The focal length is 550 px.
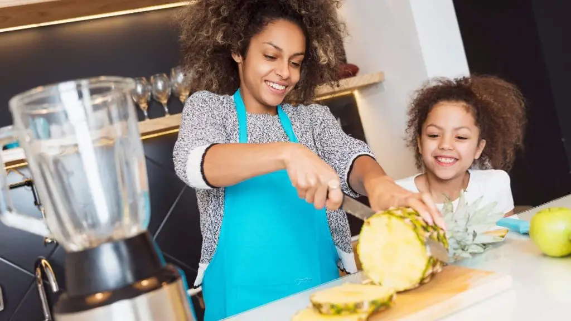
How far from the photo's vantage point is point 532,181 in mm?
2615

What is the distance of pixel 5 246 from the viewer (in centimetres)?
221

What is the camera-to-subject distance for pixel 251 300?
4.13 feet

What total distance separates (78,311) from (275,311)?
16.5 inches

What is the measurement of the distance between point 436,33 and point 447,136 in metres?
0.67

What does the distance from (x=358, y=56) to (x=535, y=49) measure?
0.79m

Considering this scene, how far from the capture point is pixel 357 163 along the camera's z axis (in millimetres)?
1290

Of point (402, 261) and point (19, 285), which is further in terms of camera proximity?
point (19, 285)

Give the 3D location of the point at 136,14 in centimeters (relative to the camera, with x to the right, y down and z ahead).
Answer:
(-65, -64, 242)

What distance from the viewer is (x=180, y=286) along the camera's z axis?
58cm

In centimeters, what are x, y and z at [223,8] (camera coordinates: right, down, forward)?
(-16, -40, 144)

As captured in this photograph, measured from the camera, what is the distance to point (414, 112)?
2.13 metres

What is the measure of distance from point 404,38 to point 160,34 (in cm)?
106

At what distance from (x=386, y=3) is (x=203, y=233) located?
148 cm

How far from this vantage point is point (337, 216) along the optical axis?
143cm

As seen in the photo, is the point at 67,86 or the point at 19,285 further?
the point at 19,285

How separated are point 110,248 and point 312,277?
32.4 inches

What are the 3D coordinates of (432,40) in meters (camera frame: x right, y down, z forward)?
(0.61, -0.50, 2.29)

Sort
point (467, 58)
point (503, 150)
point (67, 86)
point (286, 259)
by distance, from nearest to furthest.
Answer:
point (67, 86)
point (286, 259)
point (503, 150)
point (467, 58)

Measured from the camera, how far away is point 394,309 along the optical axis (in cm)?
79

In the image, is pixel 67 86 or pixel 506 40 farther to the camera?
pixel 506 40

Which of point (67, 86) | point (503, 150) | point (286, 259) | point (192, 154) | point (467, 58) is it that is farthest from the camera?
point (467, 58)

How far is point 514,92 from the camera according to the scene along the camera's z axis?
2.29 m
